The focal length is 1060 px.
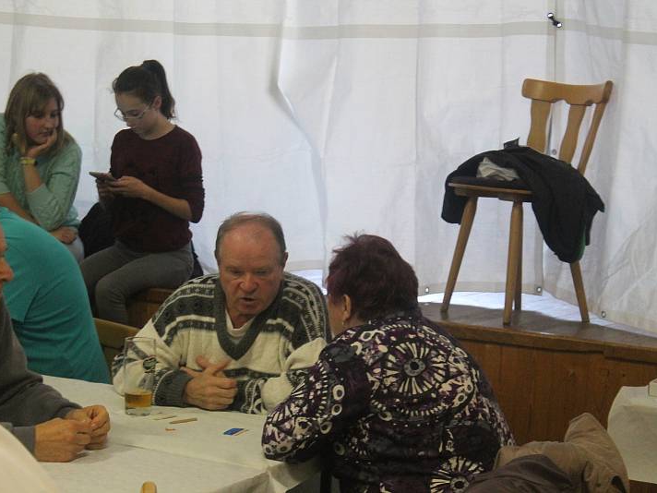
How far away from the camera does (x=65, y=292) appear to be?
9.84ft

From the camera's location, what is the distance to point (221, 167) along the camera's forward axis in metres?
5.16

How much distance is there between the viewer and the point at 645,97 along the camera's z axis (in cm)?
425

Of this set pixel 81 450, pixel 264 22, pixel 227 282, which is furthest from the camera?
pixel 264 22

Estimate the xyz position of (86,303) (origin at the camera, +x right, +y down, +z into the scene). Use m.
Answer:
(-0.70, 0.16, 3.07)

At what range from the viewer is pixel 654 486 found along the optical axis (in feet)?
11.6

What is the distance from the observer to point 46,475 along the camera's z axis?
1137 millimetres

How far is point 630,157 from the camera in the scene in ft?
14.1

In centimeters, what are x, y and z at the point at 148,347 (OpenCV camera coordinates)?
(-44, 25, 257)

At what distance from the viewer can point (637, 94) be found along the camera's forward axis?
4264 millimetres

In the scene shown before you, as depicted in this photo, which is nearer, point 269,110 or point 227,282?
point 227,282

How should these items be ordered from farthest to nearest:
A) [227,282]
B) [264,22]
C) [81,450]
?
[264,22] → [227,282] → [81,450]

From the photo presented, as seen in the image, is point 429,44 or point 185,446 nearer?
point 185,446

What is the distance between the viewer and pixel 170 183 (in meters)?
4.42

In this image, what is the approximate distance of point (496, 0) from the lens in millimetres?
4615

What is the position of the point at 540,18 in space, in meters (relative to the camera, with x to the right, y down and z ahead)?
(0.90, -0.97, 4.53)

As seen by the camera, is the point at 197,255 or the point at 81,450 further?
the point at 197,255

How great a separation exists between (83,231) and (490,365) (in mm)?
2095

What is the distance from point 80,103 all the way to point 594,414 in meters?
3.10

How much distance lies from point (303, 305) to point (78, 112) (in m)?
3.08

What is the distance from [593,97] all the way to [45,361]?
243cm

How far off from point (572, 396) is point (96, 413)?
6.50 ft

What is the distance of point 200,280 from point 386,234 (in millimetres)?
2010
